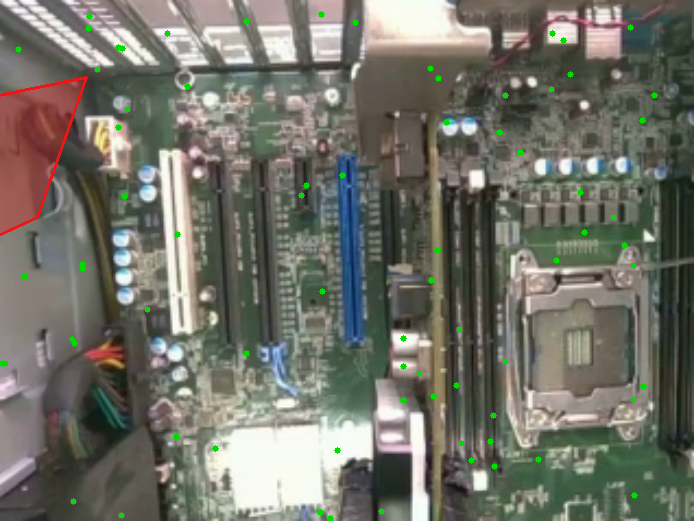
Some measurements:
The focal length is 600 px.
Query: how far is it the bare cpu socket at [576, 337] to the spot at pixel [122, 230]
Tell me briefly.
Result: roughly 0.233 m
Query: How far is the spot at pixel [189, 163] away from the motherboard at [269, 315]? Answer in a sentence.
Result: That's roughly 0.082 m.
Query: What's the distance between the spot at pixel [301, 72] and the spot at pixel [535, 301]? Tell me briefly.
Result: Estimated: 0.161 m.
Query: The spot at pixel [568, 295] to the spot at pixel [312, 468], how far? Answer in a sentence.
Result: They're about 0.157 m apart.
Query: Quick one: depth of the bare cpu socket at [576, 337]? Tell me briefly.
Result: Close to 0.300 m.
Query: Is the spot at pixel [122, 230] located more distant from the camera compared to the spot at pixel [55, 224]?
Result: Yep
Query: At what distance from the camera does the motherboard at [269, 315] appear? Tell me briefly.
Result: Close to 0.291 m.
